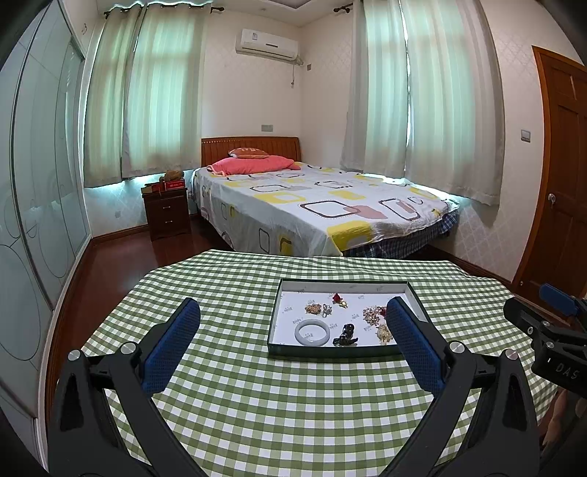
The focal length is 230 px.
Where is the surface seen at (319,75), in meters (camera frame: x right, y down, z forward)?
(0.326, -2.088, 2.365)

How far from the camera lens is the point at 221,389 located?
29.1 centimetres

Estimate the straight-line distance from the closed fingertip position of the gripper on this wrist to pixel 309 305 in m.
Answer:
0.388

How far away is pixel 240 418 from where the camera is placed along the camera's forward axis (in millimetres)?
246

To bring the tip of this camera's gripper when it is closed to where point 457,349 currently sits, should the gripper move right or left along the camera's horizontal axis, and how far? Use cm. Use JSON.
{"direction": "right", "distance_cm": 6.3}

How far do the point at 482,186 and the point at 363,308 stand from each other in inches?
61.49

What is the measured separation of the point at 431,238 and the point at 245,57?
2.863 meters

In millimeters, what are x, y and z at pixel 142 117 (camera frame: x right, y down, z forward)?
(-1524, -1197, 1663)

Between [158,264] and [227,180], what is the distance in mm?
887

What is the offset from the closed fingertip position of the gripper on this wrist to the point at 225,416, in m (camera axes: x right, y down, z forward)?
(-0.101, 0.232, 0.115)

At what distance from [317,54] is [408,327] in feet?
10.823

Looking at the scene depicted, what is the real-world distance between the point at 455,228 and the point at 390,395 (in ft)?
5.862

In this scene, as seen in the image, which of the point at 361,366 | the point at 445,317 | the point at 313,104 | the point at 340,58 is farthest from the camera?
the point at 313,104

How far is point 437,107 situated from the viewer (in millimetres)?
1353

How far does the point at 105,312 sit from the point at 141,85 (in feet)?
6.857

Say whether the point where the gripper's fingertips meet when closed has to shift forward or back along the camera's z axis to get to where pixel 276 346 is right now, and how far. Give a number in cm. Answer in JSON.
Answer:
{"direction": "forward", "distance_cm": 22.5}

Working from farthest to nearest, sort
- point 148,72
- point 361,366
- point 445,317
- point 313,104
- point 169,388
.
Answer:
point 313,104
point 148,72
point 445,317
point 361,366
point 169,388

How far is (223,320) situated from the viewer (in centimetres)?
44.6

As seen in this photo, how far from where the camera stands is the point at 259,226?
109.2cm

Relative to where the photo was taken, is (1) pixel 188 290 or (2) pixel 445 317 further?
(1) pixel 188 290

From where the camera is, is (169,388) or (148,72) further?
(148,72)

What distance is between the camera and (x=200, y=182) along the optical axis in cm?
196.8

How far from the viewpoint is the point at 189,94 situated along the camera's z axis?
1868 mm

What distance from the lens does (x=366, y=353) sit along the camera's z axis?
0.352 m

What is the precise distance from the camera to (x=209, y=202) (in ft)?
5.841

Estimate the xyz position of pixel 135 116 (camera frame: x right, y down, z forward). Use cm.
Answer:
(-157.4, -119.3, 159.8)

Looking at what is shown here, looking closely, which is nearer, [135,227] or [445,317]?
[445,317]
